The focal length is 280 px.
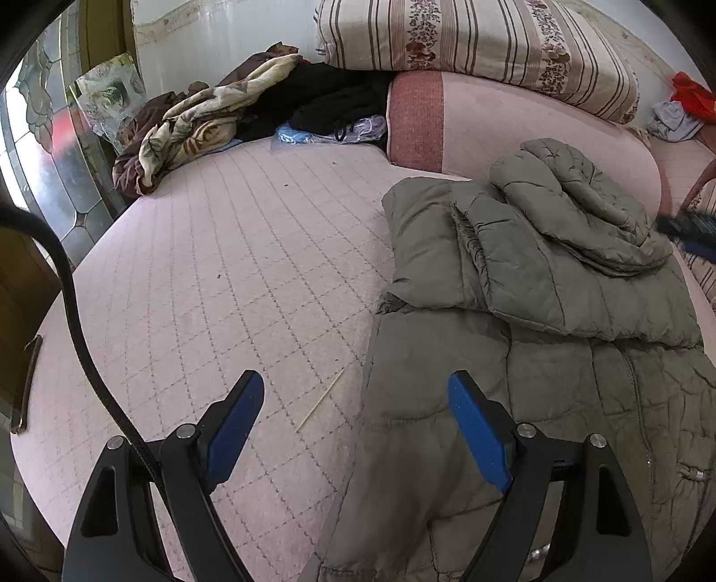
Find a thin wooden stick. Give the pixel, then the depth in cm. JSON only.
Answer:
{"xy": [320, 400], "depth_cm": 19.3}

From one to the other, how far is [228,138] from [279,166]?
0.23 meters

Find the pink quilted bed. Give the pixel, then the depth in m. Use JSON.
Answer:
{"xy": [224, 278], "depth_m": 0.276}

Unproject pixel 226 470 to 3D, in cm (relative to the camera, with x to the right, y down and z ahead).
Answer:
(-4.1, 5.3, 6.7)

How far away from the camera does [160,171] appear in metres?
0.46

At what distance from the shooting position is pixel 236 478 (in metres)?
0.15

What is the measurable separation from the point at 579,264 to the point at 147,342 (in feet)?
1.40

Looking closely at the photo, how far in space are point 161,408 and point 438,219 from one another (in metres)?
0.30

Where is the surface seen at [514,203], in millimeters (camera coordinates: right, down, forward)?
(163, -99, 237)

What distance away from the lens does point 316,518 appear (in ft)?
0.45

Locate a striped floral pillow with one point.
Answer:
[475, 49]

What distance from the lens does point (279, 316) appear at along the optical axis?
0.798 feet

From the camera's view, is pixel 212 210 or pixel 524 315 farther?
pixel 212 210

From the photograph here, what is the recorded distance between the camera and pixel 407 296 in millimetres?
211

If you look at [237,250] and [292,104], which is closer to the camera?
[237,250]

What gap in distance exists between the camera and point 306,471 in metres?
0.16

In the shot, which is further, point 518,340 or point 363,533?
point 518,340

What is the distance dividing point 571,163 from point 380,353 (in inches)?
12.67

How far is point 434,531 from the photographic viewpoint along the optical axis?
11.1cm

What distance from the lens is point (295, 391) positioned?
0.20 meters

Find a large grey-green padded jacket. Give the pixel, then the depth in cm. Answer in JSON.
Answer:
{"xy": [537, 323], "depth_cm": 17.1}
